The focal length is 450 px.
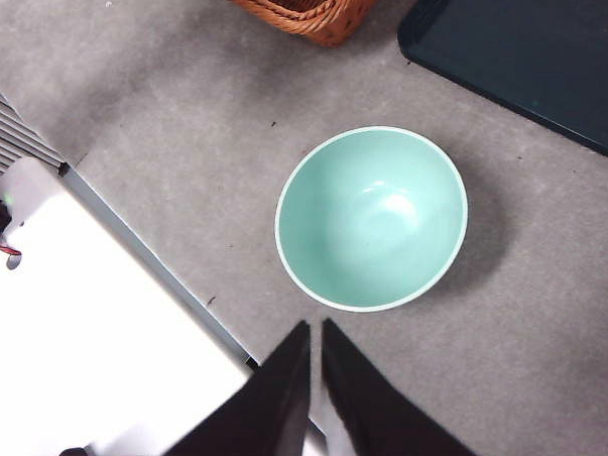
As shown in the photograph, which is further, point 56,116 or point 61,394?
point 56,116

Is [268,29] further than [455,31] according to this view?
Yes

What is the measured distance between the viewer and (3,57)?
0.578 m

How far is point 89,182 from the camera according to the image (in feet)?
1.475

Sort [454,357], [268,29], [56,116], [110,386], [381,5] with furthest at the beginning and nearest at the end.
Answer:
[56,116] > [268,29] > [381,5] > [110,386] > [454,357]

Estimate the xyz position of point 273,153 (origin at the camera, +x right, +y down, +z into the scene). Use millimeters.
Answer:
(-25, -63, 383)

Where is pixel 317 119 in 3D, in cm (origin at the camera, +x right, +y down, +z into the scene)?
(1.1, -9.1, 37.9)

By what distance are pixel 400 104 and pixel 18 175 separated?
1.332ft

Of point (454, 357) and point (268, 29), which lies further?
point (268, 29)

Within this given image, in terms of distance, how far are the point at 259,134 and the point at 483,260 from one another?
0.211m

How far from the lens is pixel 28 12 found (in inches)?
23.25

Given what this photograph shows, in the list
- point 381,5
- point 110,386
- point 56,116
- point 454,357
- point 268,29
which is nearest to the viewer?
point 454,357

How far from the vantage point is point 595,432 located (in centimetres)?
24.6

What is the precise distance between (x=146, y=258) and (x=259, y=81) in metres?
0.187

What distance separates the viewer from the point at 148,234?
402 millimetres

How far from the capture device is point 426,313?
0.300 m

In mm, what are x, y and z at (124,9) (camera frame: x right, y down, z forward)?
(-202, -247, 519)

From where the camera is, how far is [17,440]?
0.381 m

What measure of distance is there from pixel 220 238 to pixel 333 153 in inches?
5.03

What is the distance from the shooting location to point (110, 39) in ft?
1.676

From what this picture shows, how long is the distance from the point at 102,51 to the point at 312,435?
453 millimetres

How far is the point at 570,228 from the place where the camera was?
0.928ft

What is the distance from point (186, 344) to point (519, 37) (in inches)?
13.39
